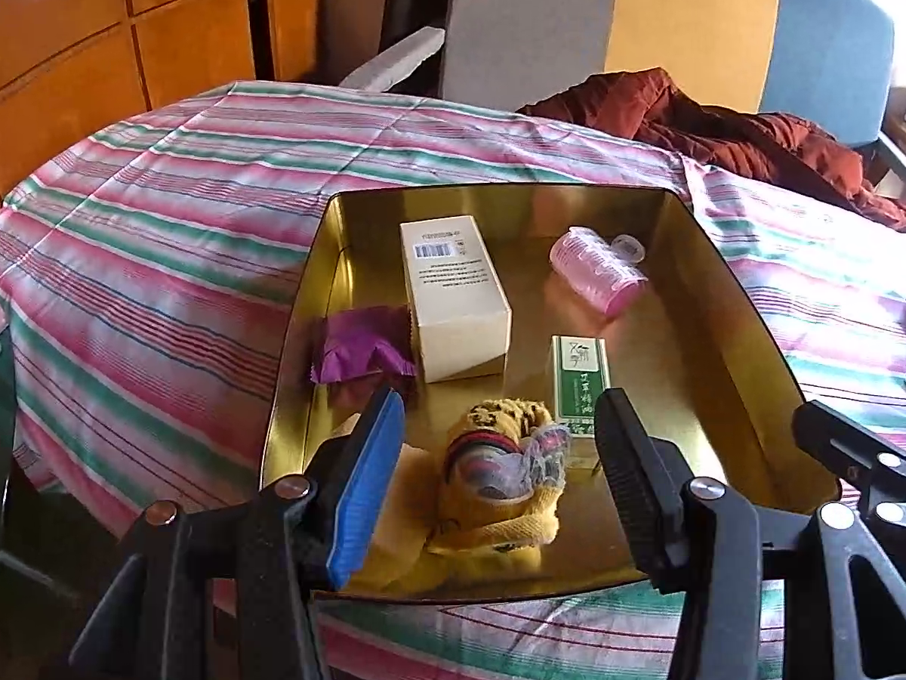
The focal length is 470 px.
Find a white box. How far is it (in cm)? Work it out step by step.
Location: (460, 310)
Opposite edges: (409, 304), (503, 291)
Apparent span = √((503 − 409)² + (304 − 291)²) = 95 px
Real span ≈ 5.3 cm
Depth = focal length × real span / apparent span = 470 × 5.3 / 95 = 26.2 cm
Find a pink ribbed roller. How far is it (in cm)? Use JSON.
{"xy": [596, 272], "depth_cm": 31.2}
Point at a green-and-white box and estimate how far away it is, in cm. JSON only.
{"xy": [578, 378], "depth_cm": 24.1}
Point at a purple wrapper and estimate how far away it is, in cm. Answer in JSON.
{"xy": [358, 351], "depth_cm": 25.5}
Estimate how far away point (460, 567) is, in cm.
19.3
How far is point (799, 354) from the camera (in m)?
0.304
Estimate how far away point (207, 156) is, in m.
0.475
